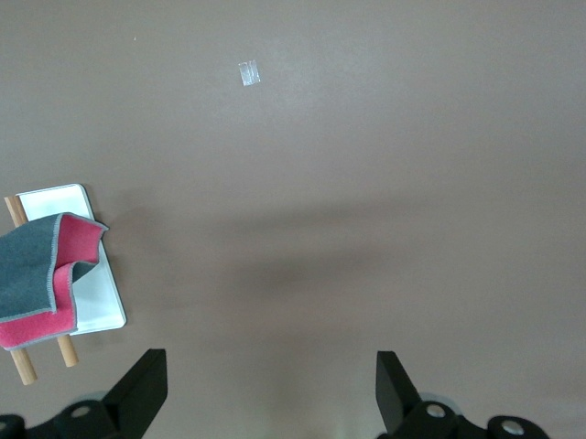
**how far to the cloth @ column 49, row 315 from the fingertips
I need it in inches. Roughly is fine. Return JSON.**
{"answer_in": 17}

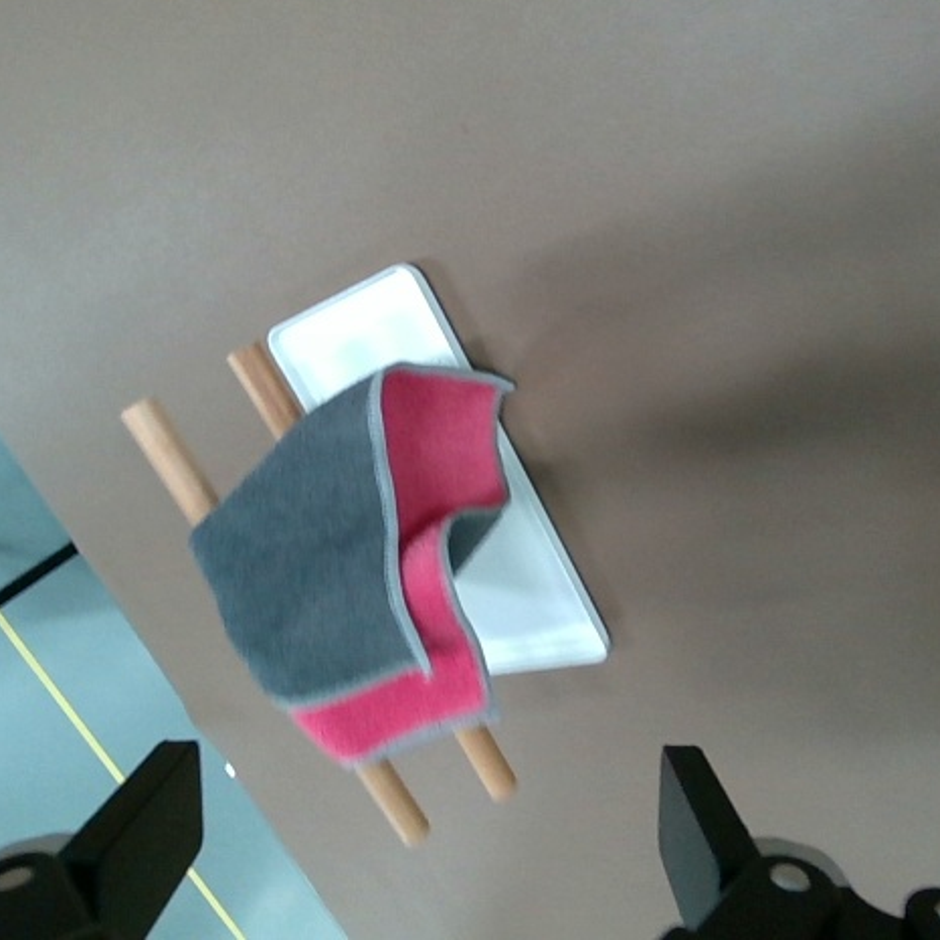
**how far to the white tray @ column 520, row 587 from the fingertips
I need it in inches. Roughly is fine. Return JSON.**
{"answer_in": 11}

